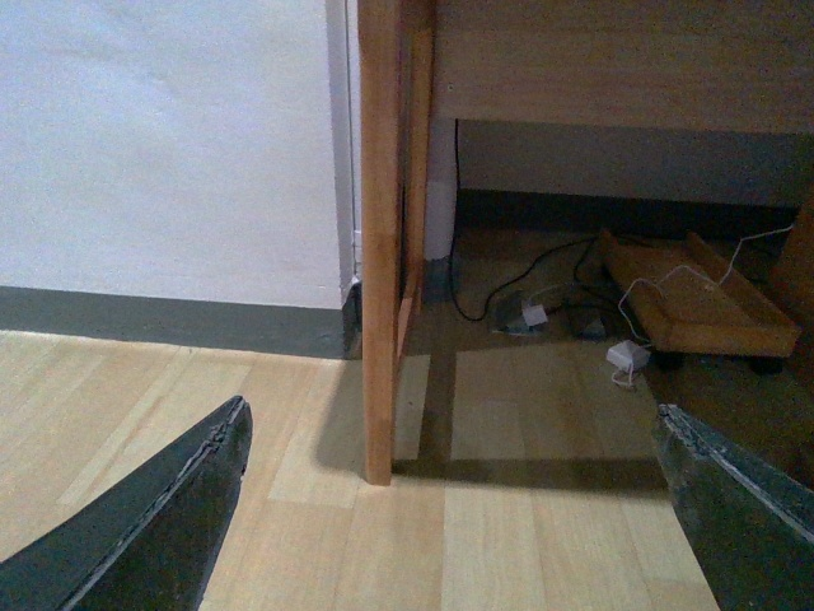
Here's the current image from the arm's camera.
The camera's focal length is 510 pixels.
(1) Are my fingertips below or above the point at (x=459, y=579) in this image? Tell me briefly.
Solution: The fingertips appear above the point at (x=459, y=579) in the image.
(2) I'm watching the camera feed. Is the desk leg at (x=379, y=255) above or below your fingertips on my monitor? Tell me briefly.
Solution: The desk leg at (x=379, y=255) appears above the fingertips in the picture.
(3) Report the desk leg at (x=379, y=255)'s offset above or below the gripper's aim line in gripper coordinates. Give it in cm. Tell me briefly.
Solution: The gripper should go 14.1 cm down.
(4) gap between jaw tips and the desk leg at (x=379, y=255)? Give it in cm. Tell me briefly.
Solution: 43.0 cm.
